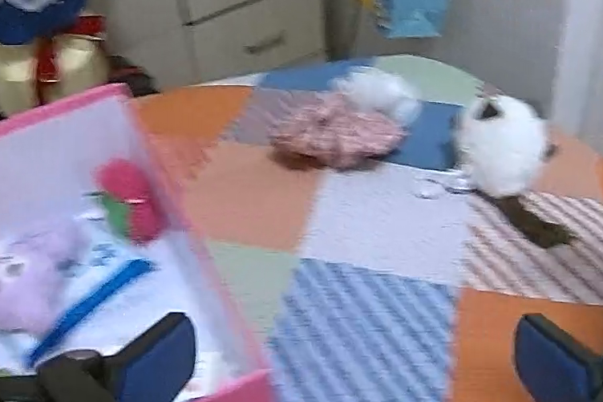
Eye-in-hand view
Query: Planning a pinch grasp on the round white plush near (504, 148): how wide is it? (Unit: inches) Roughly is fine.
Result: 3 inches.
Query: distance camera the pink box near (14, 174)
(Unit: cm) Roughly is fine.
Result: 41 centimeters.
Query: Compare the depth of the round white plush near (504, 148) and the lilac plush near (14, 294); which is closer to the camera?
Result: The lilac plush.
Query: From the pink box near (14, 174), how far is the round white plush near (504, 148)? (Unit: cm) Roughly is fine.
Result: 38 centimeters.
